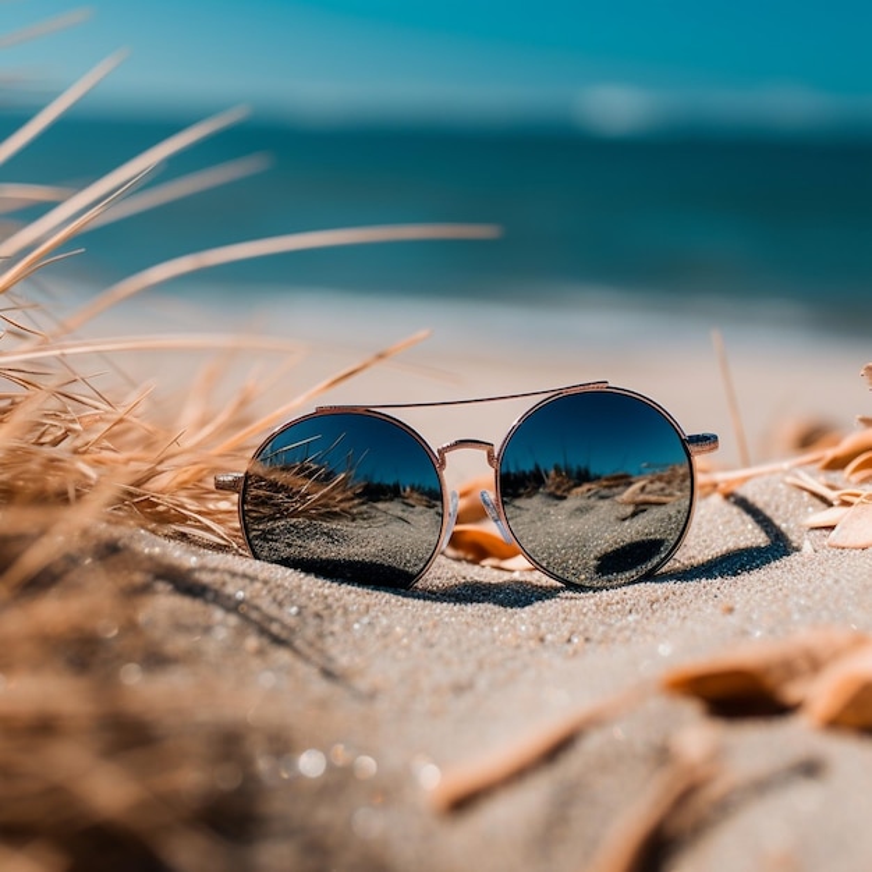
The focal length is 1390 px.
1. Check the length of the sunglasses. Answer in mm.
137
2. Along the viewing direction, how far away is the beach debris at (525, 751)? Answer in mm.
275
3. Looking at the picture, what's the actual width of the beach debris at (525, 751)? Answer in mm.
6
4. Actual length of the gold metal frame, please. Answer in mm.
148
